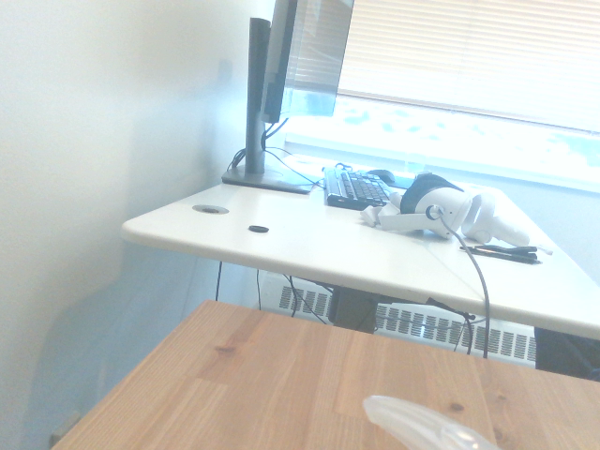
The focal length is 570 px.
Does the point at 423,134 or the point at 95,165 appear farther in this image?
the point at 423,134

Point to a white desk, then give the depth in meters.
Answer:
(309,247), 0.932 meters

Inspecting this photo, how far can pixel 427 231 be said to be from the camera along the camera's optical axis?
3.837 feet

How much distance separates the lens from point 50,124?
2.687 feet

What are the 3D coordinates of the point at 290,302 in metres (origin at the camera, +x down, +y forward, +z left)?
(0.300, 2.406, 0.029)

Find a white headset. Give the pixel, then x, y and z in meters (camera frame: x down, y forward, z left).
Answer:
(449, 211), at (-0.039, 1.072, -0.287)

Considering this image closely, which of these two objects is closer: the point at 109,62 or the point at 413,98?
the point at 109,62

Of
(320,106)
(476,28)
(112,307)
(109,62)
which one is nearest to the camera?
(109,62)

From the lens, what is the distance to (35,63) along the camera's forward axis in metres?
0.76

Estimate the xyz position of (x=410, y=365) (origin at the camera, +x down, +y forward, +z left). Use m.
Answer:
(0.142, 0.604, -0.120)

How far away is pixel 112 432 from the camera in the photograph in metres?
0.42

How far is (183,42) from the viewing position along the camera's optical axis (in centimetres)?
122.6

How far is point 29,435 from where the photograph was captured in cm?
89.8

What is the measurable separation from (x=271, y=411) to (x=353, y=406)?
78 mm

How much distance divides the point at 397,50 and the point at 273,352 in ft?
5.80

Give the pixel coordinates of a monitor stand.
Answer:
(256,103)

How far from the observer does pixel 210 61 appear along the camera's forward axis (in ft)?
4.61

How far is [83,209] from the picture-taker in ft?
3.10

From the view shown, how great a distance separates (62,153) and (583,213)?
1.97m

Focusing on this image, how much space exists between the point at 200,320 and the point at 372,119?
174.9 cm
